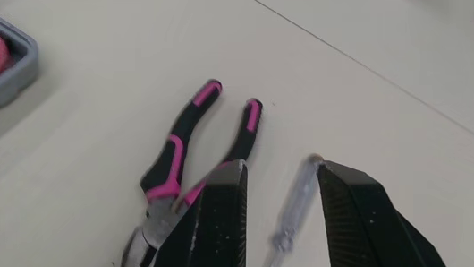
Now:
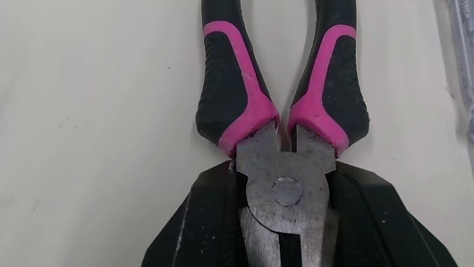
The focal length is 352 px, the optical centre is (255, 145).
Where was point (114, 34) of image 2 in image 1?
[124, 116]
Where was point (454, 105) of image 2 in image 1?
[276, 223]
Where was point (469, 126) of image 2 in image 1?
[275, 236]
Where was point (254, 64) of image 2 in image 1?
[180, 165]
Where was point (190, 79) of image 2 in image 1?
[151, 156]
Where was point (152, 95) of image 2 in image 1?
[128, 157]
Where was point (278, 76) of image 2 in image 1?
[196, 173]
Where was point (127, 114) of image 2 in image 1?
[112, 161]
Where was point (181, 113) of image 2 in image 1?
[138, 172]
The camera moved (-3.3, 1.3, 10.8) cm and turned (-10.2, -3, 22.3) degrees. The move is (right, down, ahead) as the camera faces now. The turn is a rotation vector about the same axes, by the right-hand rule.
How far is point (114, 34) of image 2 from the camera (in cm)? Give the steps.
In image 1: (124, 116)
Lens distortion: small
With the camera's turn undone = (124, 116) rotated by (10.2, 3, -22.3) degrees = (129, 103)
Parallax in y = 103 - 34 = 69 px
Pixels from centre = 103 - 145 = -42 px
Depth = (focal length * move down - pixels from centre * move ahead) / parallax = (352 * 1.3 - (-42) * 10.8) / 69 = (457.6 - (-453.6)) / 69 = 911.2 / 69 = 13.2 cm
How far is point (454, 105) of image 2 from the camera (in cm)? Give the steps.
In image 1: (276, 223)
Lens distortion: small
With the camera's turn undone = (276, 223) rotated by (10.2, 3, -22.3) degrees = (309, 144)
Parallax in x = 309 - 454 = -145 px
Pixels from centre = 309 - 255 = 54 px
Depth = (focal length * move right - pixels from centre * move ahead) / parallax = (352 * (-3.3) - 54 * 10.8) / (-145) = (-1161.6 - 583.2) / (-145) = -1744.8 / (-145) = 12.0 cm
